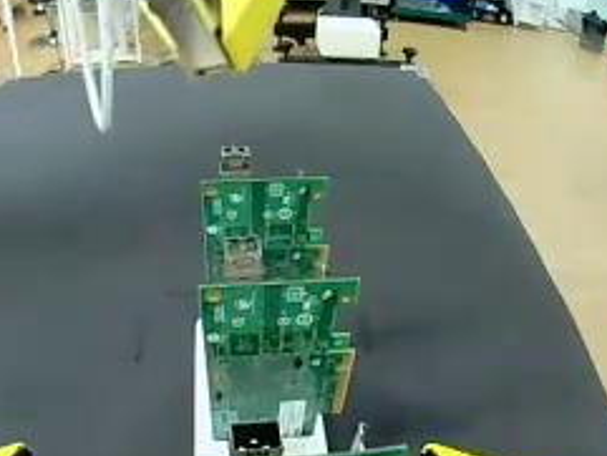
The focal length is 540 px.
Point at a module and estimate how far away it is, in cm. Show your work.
Pixel: (283, 359)
Opposite edges: (208, 363), (354, 355)
Size in pixels = √((354 - 208)² + (363 - 355)²) = 146 px
True size ≈ 6.7 cm
Distance = focal length × true size / size in pixels = 540 × 6.7 / 146 = 24.8 cm
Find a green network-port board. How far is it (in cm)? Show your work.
Pixel: (255, 220)
Opposite edges: (205, 231), (316, 227)
Size in pixels = √((316 - 205)² + (231 - 227)²) = 111 px
True size ≈ 5.8 cm
Distance = focal length × true size / size in pixels = 540 × 5.8 / 111 = 28.2 cm
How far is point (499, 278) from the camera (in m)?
0.414
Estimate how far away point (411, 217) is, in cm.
47.9
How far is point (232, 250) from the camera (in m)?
0.287
